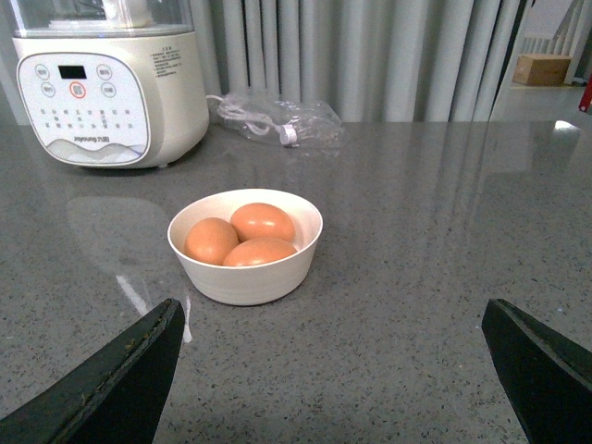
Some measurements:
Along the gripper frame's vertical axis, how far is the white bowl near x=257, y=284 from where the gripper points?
8.8 cm down
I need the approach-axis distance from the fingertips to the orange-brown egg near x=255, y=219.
18.9 cm
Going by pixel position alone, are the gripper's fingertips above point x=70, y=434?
yes
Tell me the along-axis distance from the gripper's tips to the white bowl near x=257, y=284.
12.0 cm
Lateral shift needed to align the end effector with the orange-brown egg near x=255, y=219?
4.2 cm left
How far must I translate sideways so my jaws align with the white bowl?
3.5 cm left
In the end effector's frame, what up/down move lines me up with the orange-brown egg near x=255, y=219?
7.7 cm down
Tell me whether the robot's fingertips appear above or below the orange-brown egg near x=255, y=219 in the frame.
below
